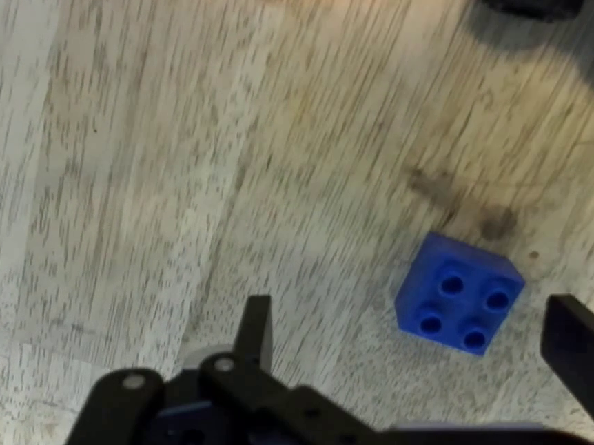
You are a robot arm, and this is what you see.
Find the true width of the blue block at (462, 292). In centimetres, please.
3.6cm
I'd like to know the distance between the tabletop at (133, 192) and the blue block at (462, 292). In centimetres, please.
11.7cm
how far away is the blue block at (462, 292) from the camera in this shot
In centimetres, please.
16.2cm
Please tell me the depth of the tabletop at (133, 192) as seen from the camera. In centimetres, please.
17.7cm
